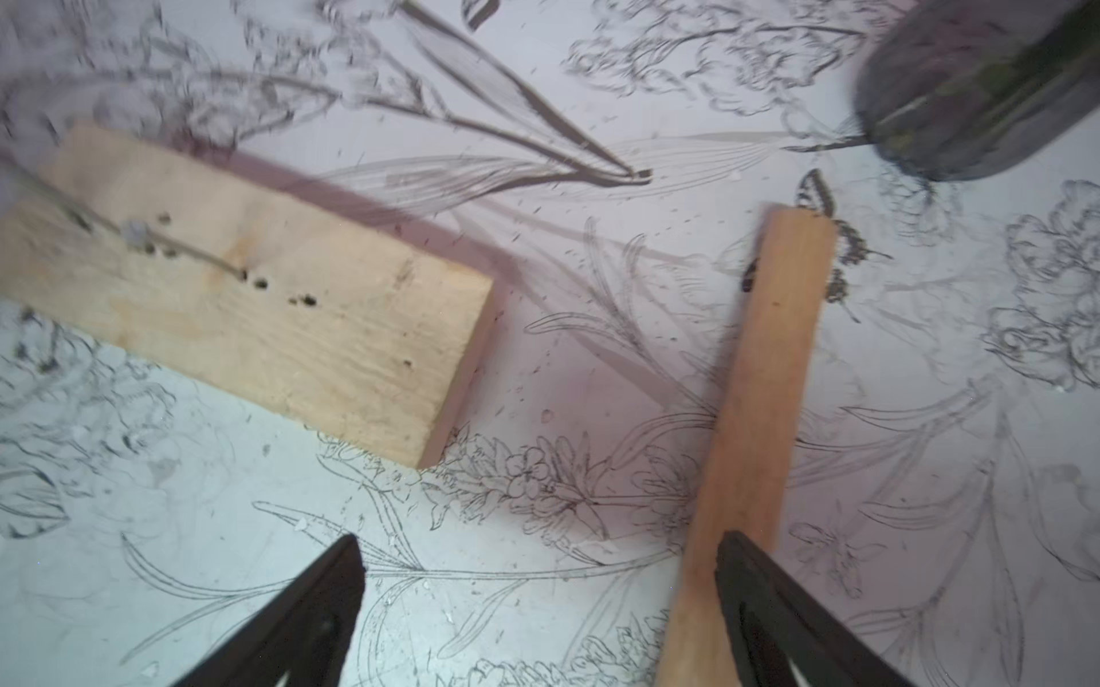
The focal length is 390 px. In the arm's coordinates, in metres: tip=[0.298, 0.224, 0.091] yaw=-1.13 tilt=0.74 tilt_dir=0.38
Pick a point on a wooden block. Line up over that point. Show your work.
Wooden block: at (349, 347)
Spot straight below the gripper: (532, 509)
Gap right in the picture: about -0.077 m
Gap up in the picture: about 0.063 m
Picture right, in the arm's axes = (cos(yaw), sin(yaw)) = (cos(-1.13), sin(-1.13)) = (0.427, -0.904)
Picture up, in the arm's axes = (-sin(yaw), cos(yaw)) = (0.904, 0.427)
Move = gap right * picture right + gap up * picture up = -0.077 * (0.427, -0.904) + 0.063 * (0.904, 0.427) = (0.024, 0.097) m
New position = tip + move = (0.298, 0.224) + (0.024, 0.097) = (0.322, 0.321) m
Distance to move = sqrt(0.024^2 + 0.097^2) = 0.100 m
Lined up to begin with (within 0.02 m)? 0.100 >= 0.02, so no
